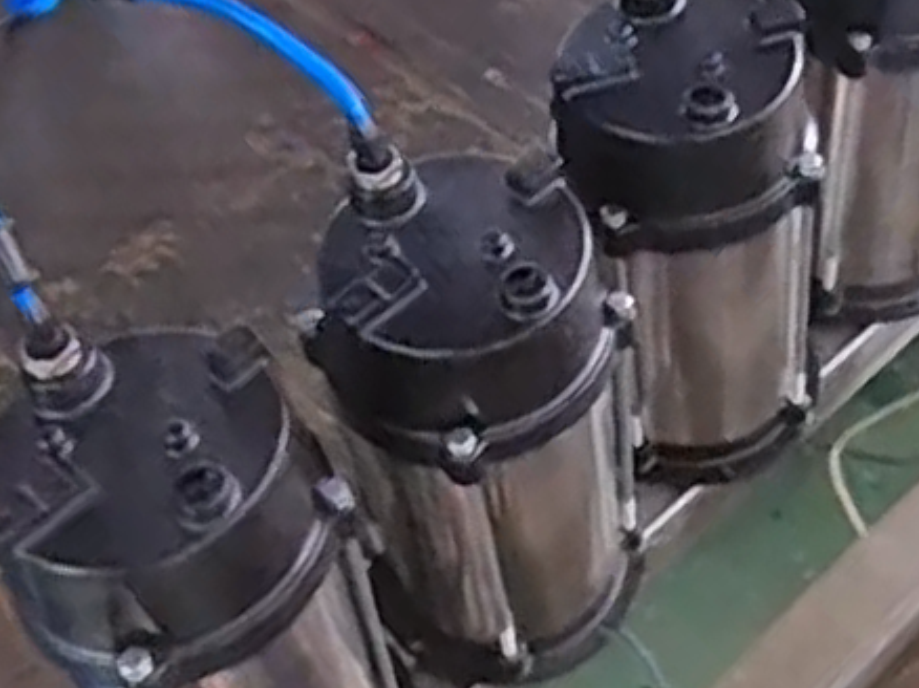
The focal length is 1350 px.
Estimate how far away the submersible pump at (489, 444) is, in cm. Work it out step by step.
Endpoints: (461, 153), (486, 684)
Actual size: about 24.7 cm
Size in the image = sqrt((486 - 461)^2 + (684 - 153)^2) = 532 px
Depth = focal length * actual size / size in the image = 1350 * 24.7 / 532 = 62.7 cm
